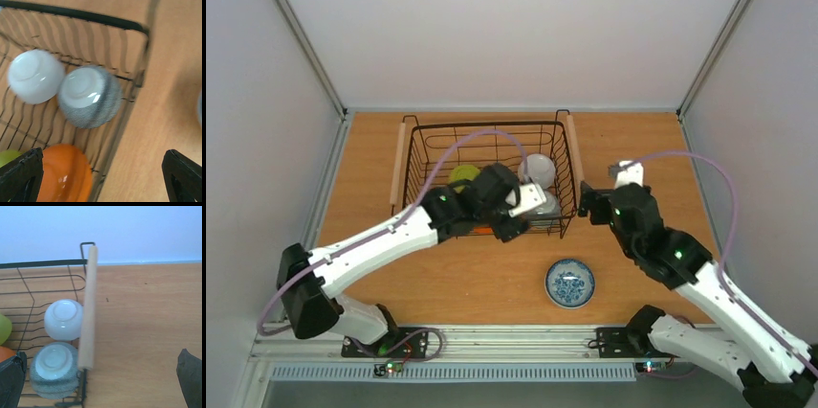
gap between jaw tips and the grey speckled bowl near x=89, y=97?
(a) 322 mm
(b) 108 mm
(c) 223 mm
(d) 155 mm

(d)

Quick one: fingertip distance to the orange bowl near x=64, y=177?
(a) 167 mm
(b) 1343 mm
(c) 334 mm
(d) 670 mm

(a)

